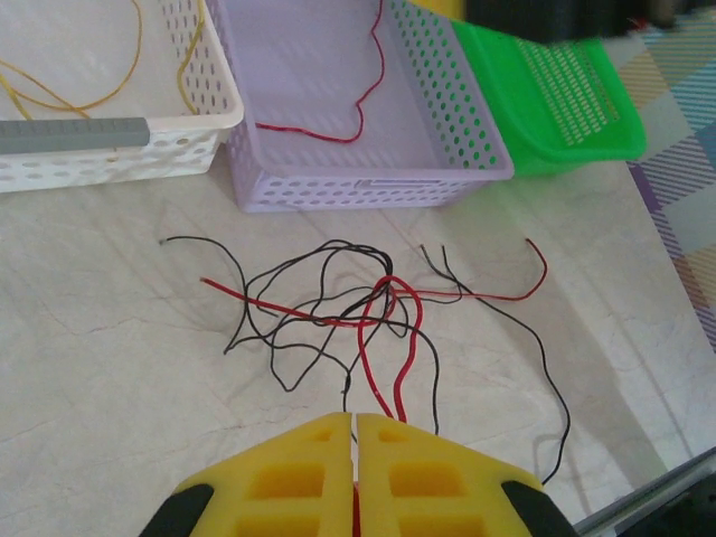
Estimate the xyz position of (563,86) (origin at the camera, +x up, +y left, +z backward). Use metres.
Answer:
(0.257, -0.297, -0.610)

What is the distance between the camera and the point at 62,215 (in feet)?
0.973

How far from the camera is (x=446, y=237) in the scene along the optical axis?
457 millimetres

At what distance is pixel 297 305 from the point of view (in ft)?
1.155

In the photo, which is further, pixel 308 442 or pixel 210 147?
pixel 210 147

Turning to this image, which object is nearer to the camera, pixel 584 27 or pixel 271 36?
pixel 584 27

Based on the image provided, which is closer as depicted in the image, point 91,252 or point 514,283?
point 91,252

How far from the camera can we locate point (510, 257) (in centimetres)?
49.3

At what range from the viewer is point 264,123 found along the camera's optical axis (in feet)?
1.305

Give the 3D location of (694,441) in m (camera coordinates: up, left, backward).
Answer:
(-0.207, -0.414, -0.526)

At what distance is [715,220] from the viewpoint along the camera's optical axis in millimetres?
680

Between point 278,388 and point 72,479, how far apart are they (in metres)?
0.133

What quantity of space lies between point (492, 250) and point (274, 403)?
29.4 cm

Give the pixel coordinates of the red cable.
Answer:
(399, 382)

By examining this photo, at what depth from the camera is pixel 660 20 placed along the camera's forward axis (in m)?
0.142

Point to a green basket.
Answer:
[561,145]

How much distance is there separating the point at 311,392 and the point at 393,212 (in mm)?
196

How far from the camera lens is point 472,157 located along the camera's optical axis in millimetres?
447

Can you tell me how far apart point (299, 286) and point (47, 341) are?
17.4 cm
